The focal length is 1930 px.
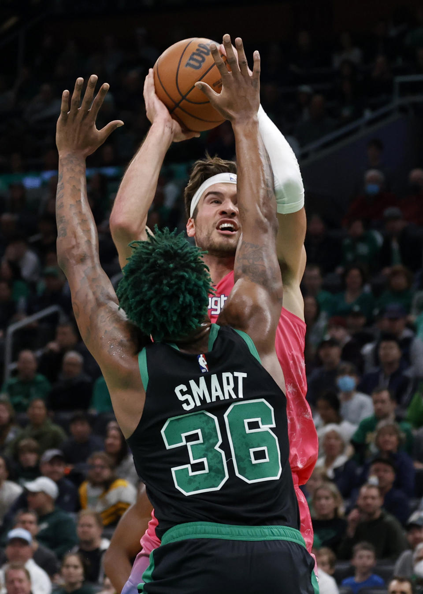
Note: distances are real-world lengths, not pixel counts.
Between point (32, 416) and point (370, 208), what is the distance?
21.1ft

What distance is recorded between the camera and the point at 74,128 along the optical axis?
23.1ft

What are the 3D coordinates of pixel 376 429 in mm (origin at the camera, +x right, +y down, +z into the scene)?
(1405, 1130, 16375)

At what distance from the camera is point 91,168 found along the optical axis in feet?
98.1

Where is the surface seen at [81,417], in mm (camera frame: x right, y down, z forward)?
(-1307, 1212, 19422)

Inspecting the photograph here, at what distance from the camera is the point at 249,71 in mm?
6738

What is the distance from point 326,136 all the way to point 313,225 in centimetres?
472

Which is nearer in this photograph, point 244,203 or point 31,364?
point 244,203

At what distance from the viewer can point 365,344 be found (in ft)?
64.9

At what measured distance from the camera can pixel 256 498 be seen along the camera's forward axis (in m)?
5.68

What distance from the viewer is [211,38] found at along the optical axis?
35.3 metres

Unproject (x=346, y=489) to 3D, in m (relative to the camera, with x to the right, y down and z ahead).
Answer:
(1.14, 1.63, 16.33)

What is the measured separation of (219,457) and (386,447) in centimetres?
1030

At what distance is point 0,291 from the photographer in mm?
25359

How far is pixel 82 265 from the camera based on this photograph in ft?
21.0

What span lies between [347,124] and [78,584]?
14.7m

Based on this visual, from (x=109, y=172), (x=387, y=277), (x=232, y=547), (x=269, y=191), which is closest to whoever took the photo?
(x=232, y=547)

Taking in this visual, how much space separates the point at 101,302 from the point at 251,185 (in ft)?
2.22

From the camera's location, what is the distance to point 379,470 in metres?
15.4

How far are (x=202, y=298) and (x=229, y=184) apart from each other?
2377 millimetres

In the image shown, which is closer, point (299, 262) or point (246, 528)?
point (246, 528)

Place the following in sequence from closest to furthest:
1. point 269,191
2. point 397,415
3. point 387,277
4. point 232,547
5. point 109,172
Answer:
point 232,547 → point 269,191 → point 397,415 → point 387,277 → point 109,172

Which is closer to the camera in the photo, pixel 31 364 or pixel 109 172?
pixel 31 364
